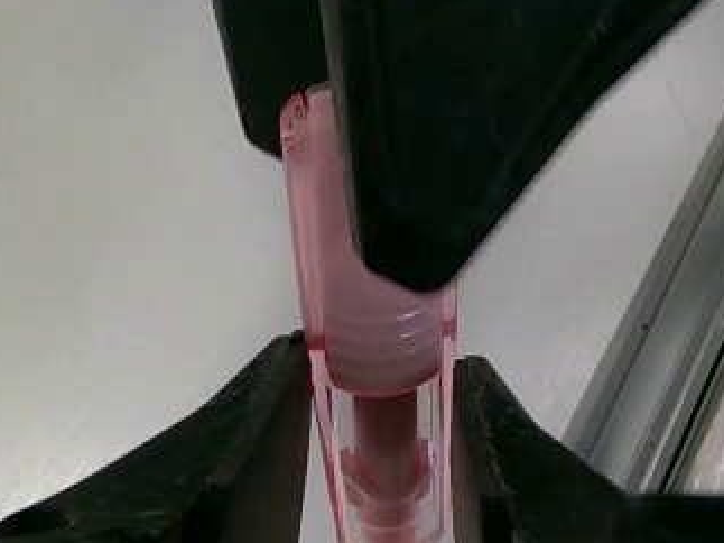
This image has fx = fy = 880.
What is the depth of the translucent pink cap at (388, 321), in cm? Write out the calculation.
Actual size: about 2.4 cm
Endpoints: (306, 332), (453, 314)
Apparent size = sqrt((453 - 306)^2 + (332 - 314)^2) = 148 px
Depth = focal length * actual size / apparent size = 880 * 2.4 / 148 = 14.3 cm
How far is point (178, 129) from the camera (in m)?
0.405
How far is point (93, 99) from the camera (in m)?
0.398
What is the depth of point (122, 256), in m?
0.386
